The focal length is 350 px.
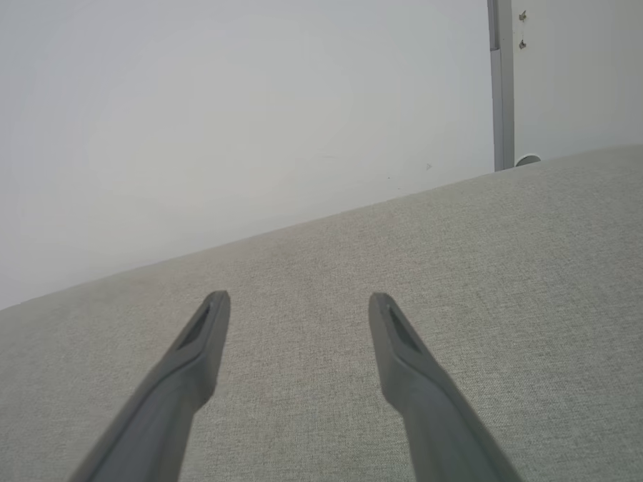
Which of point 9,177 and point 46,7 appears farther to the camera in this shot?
point 9,177

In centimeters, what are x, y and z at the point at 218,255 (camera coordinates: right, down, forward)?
(-12.8, 1.8, 43.3)

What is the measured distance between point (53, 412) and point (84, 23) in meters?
0.485

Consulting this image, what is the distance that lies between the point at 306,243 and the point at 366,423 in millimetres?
209

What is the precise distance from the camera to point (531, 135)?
0.647m

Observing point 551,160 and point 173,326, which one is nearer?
point 173,326

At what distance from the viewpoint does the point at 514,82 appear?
0.596 metres

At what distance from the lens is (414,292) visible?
0.910 feet

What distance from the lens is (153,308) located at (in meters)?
0.365

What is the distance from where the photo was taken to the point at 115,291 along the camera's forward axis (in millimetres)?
437

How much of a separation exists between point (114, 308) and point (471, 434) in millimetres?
429

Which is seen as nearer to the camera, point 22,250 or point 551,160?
point 551,160

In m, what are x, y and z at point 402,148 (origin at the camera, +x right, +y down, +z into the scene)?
(0.128, -0.147, 0.577)

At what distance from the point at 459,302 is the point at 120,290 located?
15.64 inches

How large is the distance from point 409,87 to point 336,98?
0.108 meters

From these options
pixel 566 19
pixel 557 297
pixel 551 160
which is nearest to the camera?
pixel 557 297

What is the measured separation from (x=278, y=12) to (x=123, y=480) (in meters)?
0.534

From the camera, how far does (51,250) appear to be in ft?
2.099

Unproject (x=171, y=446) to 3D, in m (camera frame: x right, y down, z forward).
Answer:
(-0.031, 0.042, 0.070)

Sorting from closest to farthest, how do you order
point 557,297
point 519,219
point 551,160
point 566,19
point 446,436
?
point 446,436
point 557,297
point 519,219
point 551,160
point 566,19

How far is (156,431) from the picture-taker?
6.7 centimetres

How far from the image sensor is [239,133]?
54.6cm

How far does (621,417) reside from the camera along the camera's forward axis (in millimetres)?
179
